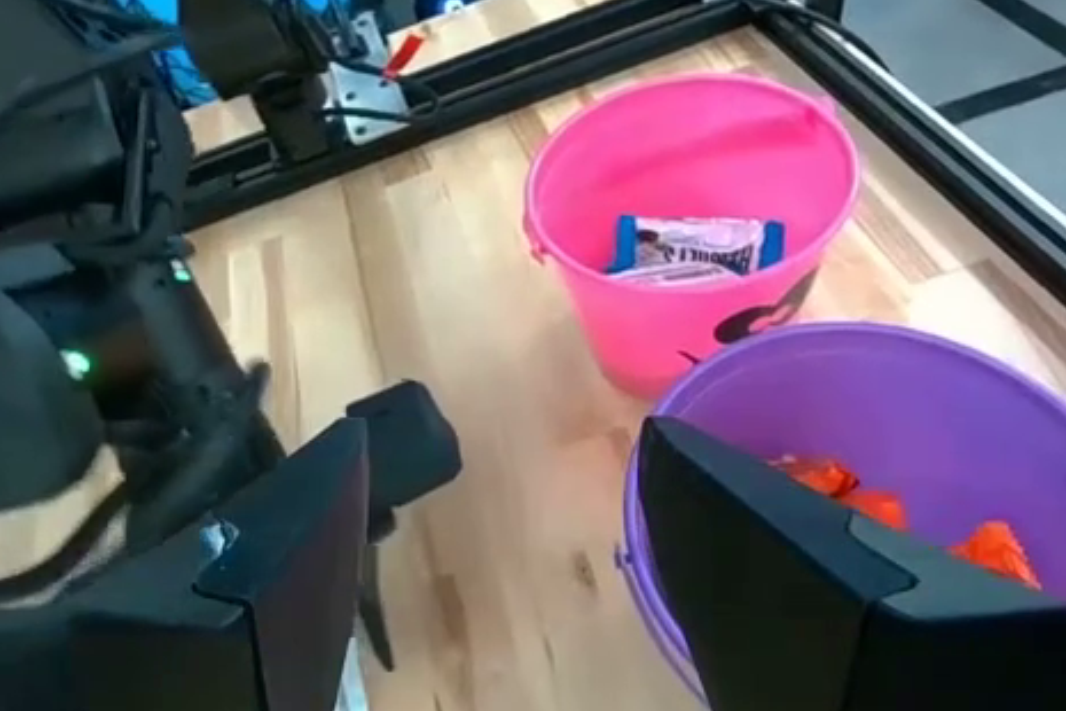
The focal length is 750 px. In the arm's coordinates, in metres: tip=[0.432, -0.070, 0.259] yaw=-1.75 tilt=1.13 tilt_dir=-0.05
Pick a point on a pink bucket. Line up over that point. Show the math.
Pink bucket: pixel (709, 143)
Spot straight below the gripper: below the image
Gap right in the image ≈ 0.087 m
Gap up in the image ≈ 0.288 m
Image right, in the arm's axes = (cos(yaw), sin(yaw)) = (cos(-1.75), sin(-1.75)) = (-0.178, -0.984)
Image up, in the arm's axes = (-sin(yaw), cos(yaw)) = (0.984, -0.178)
Move = gap right * image right + gap up * image up = 0.087 * (-0.178, -0.984) + 0.288 * (0.984, -0.178) = (0.268, -0.137) m
New position = tip + move = (0.432, -0.070) + (0.268, -0.137) = (0.700, -0.207) m
Distance to move = sqrt(0.268^2 + (-0.137)^2) = 0.301 m
Lined up before the move (within 0.02 m)? 0.301 >= 0.02, so no
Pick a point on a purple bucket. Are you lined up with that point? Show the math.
Purple bucket: pixel (872, 395)
Spot straight below the gripper: below the image
Gap right in the image ≈ 0.109 m
Gap up in the image ≈ 0.116 m
Image right, in the arm's axes = (cos(yaw), sin(yaw)) = (cos(-1.75), sin(-1.75)) = (-0.178, -0.984)
Image up, in the arm's axes = (-sin(yaw), cos(yaw)) = (0.984, -0.178)
Move = gap right * image right + gap up * image up = 0.109 * (-0.178, -0.984) + 0.116 * (0.984, -0.178) = (0.095, -0.128) m
New position = tip + move = (0.432, -0.070) + (0.095, -0.128) = (0.527, -0.198) m
Distance to move = sqrt(0.095^2 + (-0.128)^2) = 0.159 m
Lined up (within 0.02 m)? 0.159 >= 0.02, so no
